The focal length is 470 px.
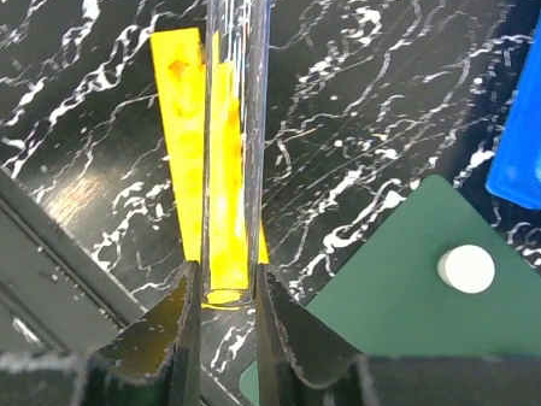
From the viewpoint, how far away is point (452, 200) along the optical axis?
1.653 feet

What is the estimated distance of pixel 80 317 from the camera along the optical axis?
43.5 centimetres

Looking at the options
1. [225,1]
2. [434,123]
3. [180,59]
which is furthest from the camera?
[434,123]

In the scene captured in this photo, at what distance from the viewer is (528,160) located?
453 millimetres

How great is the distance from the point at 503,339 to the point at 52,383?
1.775 ft

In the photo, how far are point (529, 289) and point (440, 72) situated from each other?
247 millimetres

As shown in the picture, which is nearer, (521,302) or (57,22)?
(57,22)

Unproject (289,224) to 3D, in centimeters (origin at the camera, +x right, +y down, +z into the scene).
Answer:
(1.9, 2.2, 47.8)

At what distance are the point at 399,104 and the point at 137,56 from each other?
0.28 meters

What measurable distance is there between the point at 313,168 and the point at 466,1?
260 mm

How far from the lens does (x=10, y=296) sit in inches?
16.78

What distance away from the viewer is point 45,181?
1.465 ft

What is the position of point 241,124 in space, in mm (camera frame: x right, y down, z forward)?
(-8, -22, 132)

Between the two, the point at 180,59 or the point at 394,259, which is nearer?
the point at 180,59

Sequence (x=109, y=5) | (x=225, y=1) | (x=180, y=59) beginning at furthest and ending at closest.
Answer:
(x=109, y=5) → (x=180, y=59) → (x=225, y=1)

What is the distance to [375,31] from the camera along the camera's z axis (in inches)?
20.41

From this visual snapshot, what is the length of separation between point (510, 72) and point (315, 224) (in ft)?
0.91

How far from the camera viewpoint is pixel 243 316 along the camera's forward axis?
461 mm

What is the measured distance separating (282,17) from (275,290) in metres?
0.44

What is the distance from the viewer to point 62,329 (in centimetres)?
43.0

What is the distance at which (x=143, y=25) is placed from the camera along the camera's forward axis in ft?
1.58

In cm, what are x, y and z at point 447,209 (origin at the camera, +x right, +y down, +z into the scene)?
(18.3, 0.6, 50.2)

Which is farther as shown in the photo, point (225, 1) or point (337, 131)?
point (337, 131)
